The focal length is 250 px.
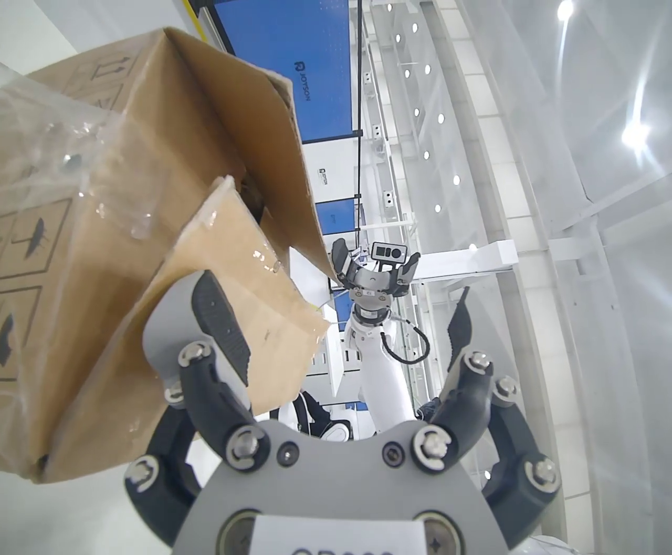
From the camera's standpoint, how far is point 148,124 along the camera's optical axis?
0.442 feet

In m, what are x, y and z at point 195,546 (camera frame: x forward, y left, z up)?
(0.043, 0.028, -0.051)

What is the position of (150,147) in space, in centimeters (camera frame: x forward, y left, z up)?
(13.7, 11.0, 7.4)

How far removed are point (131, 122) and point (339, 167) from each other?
11.620 ft

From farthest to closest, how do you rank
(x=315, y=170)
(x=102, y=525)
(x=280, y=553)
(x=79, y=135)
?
(x=315, y=170), (x=102, y=525), (x=79, y=135), (x=280, y=553)

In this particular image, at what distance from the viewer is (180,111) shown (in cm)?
16.0

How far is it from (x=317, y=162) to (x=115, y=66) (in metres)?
3.398

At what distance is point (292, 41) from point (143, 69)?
8.005 ft

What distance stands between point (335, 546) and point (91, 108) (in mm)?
200

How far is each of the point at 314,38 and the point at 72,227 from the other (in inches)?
99.13

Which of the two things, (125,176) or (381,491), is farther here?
(125,176)

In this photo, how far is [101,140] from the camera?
110mm

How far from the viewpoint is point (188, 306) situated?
0.279 feet

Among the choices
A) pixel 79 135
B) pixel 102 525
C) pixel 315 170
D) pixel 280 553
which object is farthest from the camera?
pixel 315 170

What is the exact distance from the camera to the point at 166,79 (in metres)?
0.145

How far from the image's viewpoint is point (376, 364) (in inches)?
19.61

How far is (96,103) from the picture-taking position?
0.121m

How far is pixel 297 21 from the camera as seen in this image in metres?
1.711

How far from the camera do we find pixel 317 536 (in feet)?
0.148

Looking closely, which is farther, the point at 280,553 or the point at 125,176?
the point at 125,176

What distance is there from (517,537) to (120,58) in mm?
271

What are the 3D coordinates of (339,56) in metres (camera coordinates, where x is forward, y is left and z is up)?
(1.989, 0.031, 1.821)
